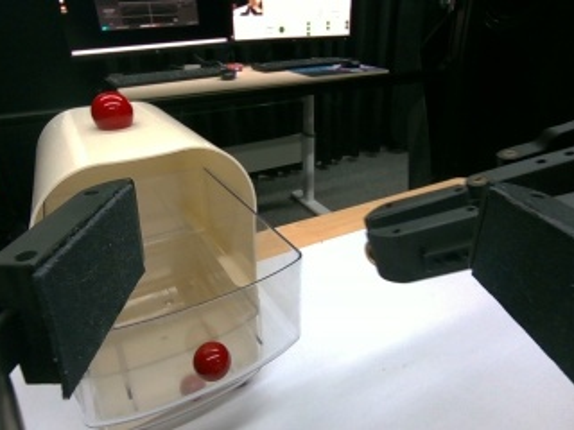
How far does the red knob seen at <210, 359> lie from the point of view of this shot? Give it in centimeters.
17 centimeters
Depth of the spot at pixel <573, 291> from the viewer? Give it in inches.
3 inches
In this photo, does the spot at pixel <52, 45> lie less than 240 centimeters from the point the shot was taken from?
yep
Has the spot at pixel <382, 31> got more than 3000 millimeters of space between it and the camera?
nope
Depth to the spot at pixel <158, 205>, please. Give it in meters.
0.36 meters
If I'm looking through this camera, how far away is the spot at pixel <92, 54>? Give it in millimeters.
1436 millimeters
